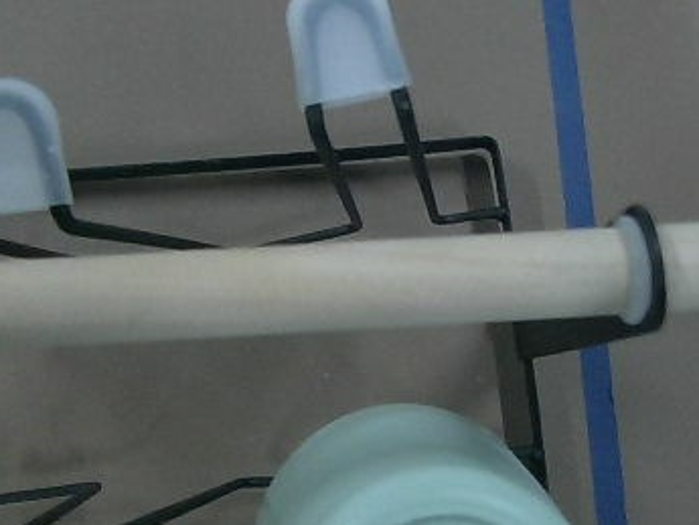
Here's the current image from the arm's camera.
**Question:** Find the wooden dowel. Give the pixel, then the depth in centimeters. Answer 'none' if you can't see it.
**Answer:** <242, 282>, 14.4 cm

**Question:** From this vantage point, how far off is pixel <75, 420>? Use a full sentence.
**Answer:** Measured from the camera, pixel <75, 420> is 32.2 cm away.

